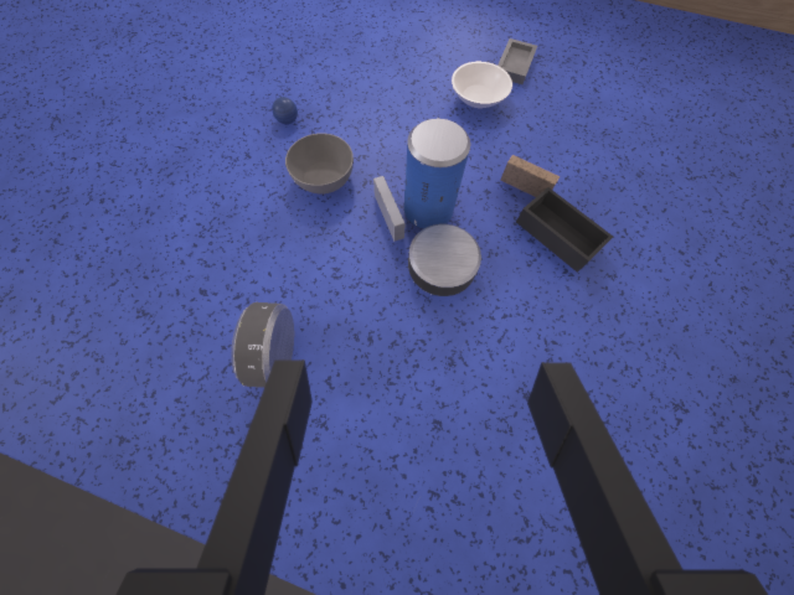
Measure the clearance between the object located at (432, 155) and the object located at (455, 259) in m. 0.010 m.
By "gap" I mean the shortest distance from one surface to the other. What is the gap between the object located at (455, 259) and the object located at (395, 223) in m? 0.019 m.
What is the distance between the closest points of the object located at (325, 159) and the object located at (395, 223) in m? 0.033 m.
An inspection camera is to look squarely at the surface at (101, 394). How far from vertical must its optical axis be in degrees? 0 deg.
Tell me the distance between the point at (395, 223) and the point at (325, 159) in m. 0.163 m.
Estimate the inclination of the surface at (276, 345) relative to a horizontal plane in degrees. 89 deg.
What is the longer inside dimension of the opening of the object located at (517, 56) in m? 0.066 m.
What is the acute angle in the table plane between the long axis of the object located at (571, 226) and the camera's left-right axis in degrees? 47 deg.
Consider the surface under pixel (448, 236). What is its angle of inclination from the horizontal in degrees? 0 deg.
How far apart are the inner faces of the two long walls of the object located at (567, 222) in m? 0.042 m.
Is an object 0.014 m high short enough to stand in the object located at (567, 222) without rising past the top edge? Yes.
